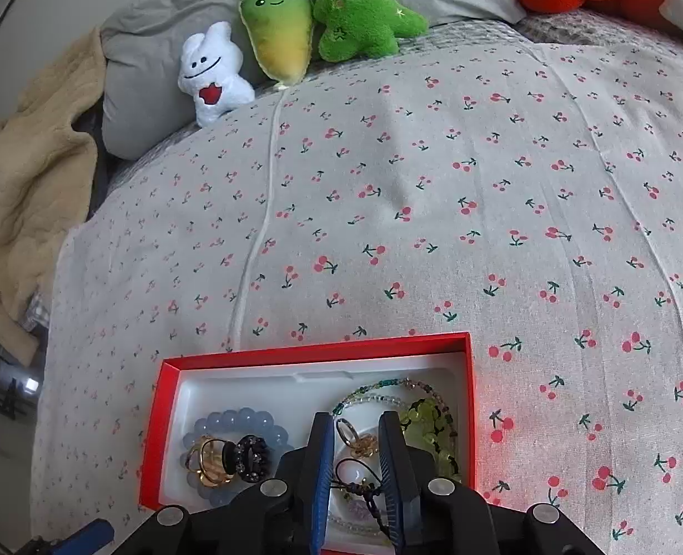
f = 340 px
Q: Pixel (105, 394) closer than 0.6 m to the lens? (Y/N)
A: Y.
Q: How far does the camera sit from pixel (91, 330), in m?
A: It's 0.373 m away.
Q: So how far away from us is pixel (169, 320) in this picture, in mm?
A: Close to 284 mm.
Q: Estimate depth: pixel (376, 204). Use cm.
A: Maybe 25.7 cm.
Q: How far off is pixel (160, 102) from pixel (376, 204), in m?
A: About 0.572 m apart.
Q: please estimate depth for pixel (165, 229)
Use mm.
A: 368 mm or so.
